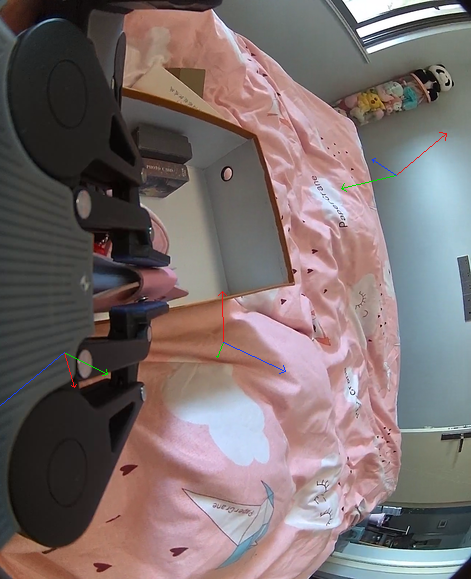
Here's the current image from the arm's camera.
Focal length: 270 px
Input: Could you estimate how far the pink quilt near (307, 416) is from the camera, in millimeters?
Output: 360
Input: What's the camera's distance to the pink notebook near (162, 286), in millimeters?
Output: 142
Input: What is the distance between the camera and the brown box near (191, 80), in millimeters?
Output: 360
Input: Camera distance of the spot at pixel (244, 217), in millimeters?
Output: 374
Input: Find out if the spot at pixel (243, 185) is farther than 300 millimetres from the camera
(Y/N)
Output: Y
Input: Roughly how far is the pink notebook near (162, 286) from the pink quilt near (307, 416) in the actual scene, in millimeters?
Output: 331
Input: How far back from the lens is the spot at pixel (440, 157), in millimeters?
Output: 1334
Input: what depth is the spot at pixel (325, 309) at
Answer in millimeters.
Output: 578
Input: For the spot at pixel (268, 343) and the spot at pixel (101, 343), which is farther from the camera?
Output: spot at pixel (268, 343)
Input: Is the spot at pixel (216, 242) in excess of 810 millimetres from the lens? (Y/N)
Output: N
